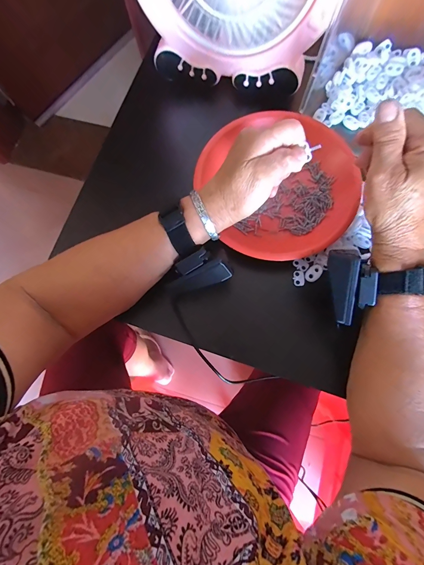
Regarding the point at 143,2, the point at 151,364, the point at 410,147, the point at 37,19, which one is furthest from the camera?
the point at 37,19

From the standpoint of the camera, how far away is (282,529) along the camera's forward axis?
0.775 ft

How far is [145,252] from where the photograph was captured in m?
0.29

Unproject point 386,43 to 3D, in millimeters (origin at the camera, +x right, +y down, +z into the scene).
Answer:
(231, -316, 381)

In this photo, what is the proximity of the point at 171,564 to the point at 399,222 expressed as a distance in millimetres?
295

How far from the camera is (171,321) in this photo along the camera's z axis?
350mm

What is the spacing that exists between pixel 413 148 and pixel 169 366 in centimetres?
94.9

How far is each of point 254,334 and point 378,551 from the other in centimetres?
23.9

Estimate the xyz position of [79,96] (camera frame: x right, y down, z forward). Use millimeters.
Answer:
(-629, -888, 1373)

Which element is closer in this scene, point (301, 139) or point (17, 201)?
point (301, 139)

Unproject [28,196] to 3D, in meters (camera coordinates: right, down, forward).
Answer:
(-0.872, -0.411, 1.375)

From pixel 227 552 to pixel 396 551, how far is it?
10.9 centimetres

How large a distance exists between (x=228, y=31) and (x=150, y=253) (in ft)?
1.00

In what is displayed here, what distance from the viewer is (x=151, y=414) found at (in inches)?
11.32

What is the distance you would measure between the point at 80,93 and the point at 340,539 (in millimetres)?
1744

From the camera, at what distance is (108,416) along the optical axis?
0.26m

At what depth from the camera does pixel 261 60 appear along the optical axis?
1.198ft

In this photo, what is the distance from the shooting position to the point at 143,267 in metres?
0.30

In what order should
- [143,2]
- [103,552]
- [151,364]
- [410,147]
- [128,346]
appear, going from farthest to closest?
[151,364] > [128,346] > [143,2] > [410,147] > [103,552]

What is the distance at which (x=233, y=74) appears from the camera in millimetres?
387

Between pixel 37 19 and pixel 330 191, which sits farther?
pixel 37 19

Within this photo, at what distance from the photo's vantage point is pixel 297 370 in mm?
369

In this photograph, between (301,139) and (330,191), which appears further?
(330,191)
